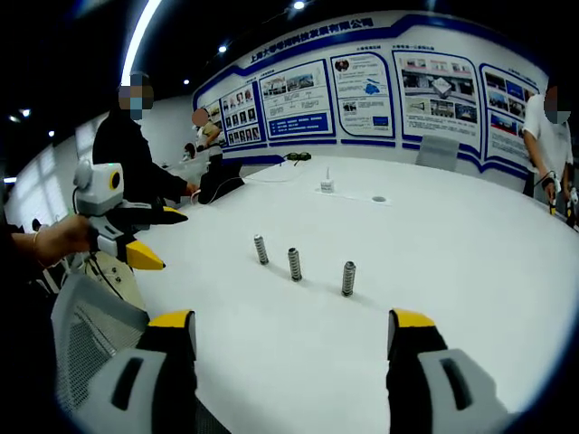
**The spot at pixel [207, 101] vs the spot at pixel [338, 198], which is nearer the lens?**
spot at pixel [338, 198]

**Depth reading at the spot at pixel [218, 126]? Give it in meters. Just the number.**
3.5

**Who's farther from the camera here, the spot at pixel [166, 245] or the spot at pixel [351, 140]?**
spot at pixel [351, 140]

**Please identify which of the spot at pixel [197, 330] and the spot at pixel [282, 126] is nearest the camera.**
spot at pixel [197, 330]

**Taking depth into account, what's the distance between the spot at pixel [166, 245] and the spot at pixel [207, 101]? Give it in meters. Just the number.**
4.2

